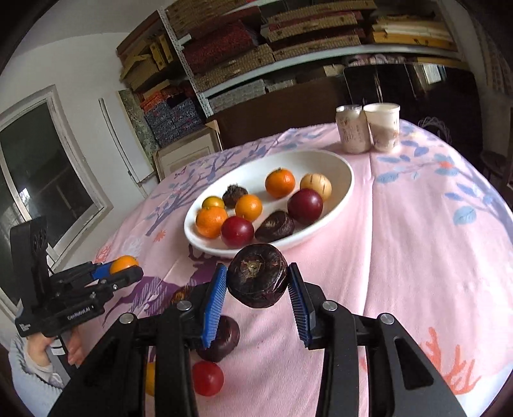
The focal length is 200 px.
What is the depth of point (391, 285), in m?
0.133
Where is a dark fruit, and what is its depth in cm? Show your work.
Position in the image: (257, 271)
Edges: (257, 243), (257, 308)
Span in the image = 308 - 243 = 65 px
Physical span ≈ 4.1 cm
Depth = focal length × physical span / span in the image = 200 × 4.1 / 65 = 12.6 cm
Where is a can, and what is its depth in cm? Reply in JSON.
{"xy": [351, 119], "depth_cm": 30.1}
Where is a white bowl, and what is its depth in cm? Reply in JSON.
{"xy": [250, 175], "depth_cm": 37.9}
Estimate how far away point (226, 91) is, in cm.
113.0
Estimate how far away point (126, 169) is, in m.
1.263
